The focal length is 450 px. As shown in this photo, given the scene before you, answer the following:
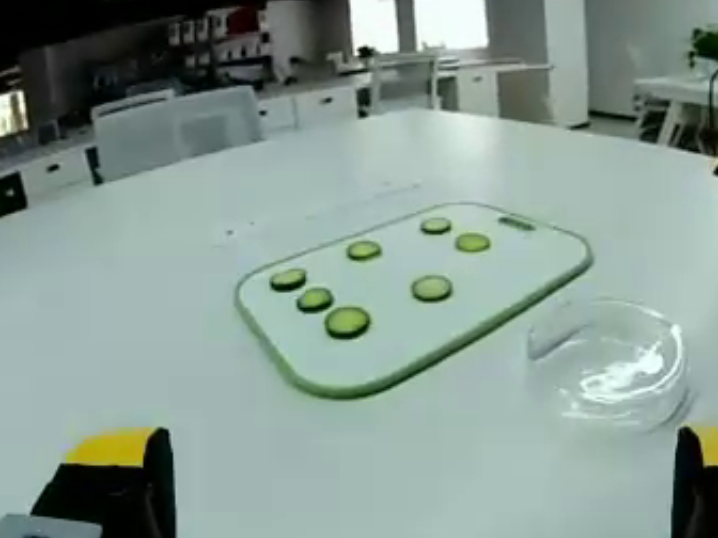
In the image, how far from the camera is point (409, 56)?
268.9 cm

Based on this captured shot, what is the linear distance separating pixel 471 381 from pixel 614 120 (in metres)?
5.25

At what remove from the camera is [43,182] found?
6.310 ft

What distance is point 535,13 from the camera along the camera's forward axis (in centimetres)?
360.3

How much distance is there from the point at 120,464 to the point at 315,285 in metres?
0.30

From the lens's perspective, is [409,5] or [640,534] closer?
[640,534]

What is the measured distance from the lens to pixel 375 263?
0.41 meters

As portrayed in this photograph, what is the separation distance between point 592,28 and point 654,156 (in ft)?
16.02

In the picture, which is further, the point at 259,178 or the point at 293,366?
the point at 259,178

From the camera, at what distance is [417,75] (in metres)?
2.75

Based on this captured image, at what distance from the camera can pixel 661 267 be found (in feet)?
1.08

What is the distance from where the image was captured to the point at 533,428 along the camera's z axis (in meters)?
0.22

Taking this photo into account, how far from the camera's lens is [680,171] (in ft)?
1.77

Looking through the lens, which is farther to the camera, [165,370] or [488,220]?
[488,220]

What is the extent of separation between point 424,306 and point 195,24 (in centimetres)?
578.9

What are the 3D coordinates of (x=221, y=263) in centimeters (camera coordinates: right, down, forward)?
(-14.5, -0.3, 46.1)

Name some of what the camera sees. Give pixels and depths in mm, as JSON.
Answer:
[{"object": "potted plant", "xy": [712, 41], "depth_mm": 1821}]

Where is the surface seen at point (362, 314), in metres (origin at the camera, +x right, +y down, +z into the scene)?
(0.002, 0.033, 0.328)
